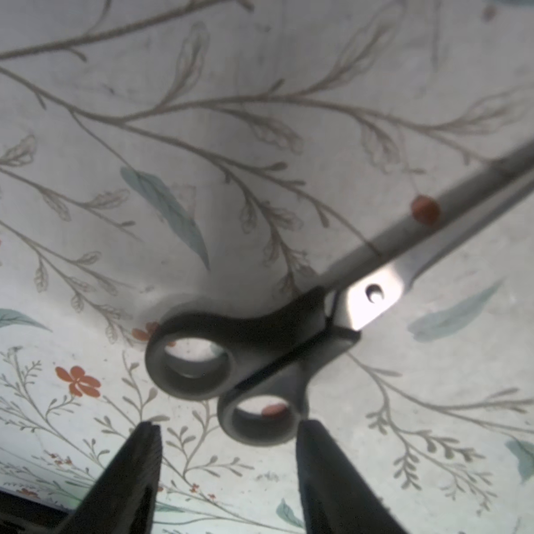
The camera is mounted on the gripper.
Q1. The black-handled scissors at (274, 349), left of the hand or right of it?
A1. Looks like right.

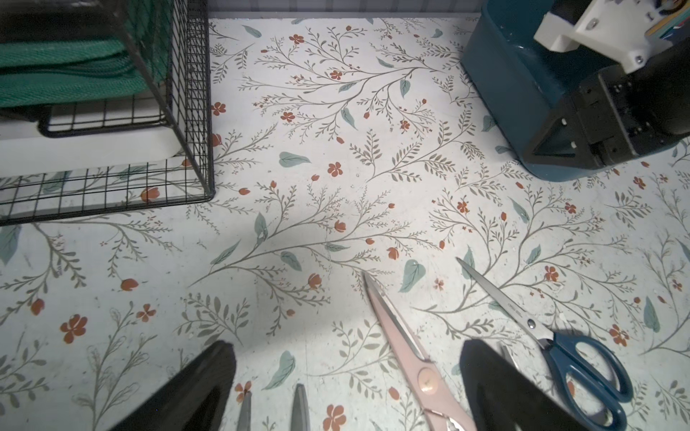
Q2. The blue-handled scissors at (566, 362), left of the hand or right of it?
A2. Looks like right.

